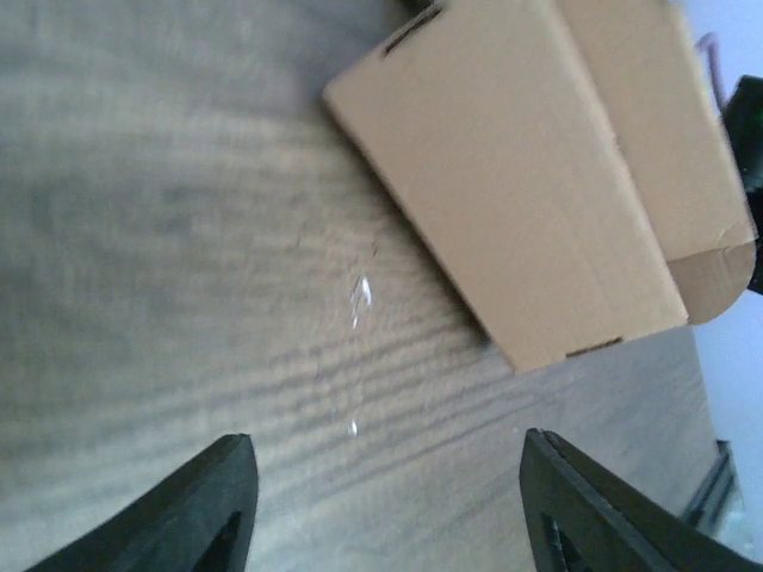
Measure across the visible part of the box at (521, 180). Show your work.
Actual size ≈ 15.1 cm
Edges: (410, 220), (713, 112)
Size in pixels = √((713 − 410)² + (220 − 112)²) = 322 px
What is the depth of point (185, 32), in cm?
18.0
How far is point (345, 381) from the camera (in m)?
0.20
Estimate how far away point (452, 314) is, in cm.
26.9
